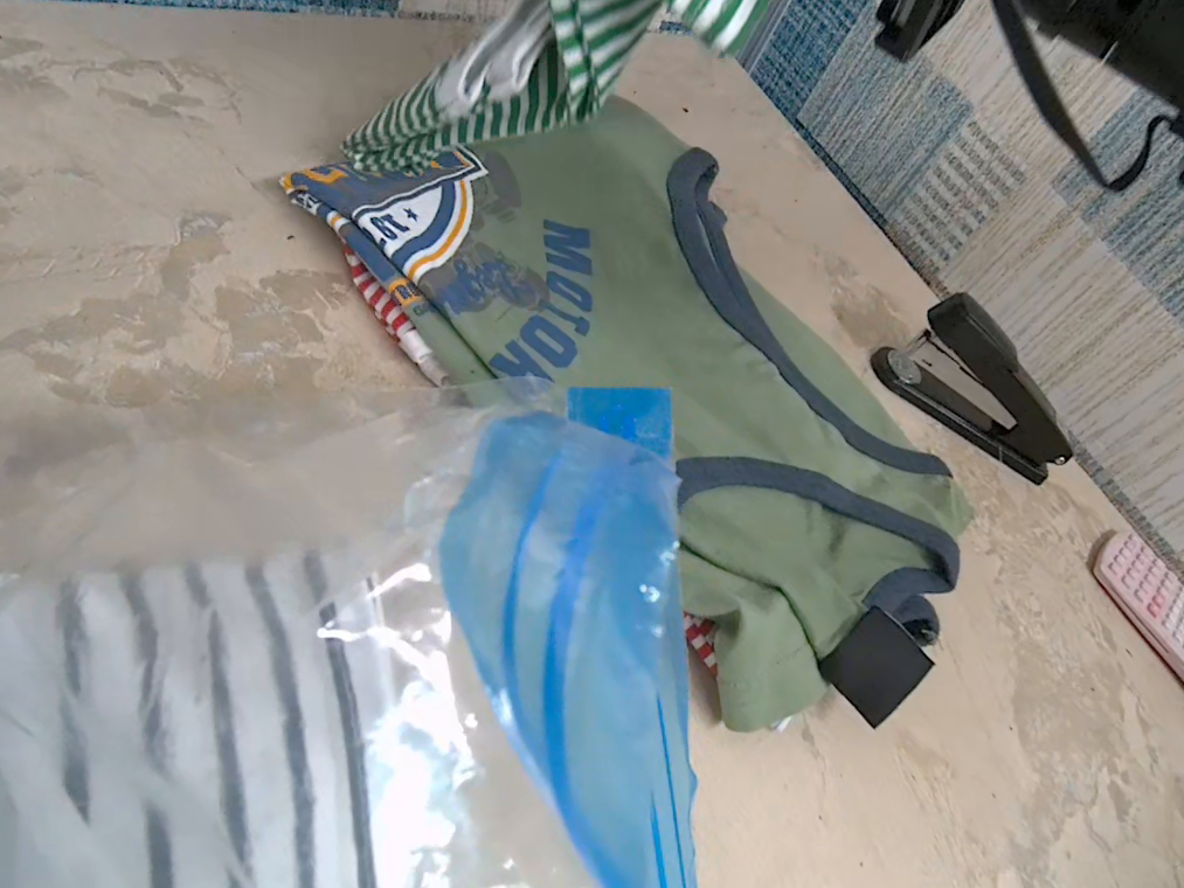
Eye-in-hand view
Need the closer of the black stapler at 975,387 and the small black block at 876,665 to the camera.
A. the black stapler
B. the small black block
B. the small black block
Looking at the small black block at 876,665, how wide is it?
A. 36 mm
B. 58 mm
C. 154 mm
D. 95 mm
A. 36 mm
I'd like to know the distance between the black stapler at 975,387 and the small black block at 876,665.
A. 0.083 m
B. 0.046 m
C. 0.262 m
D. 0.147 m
C. 0.262 m
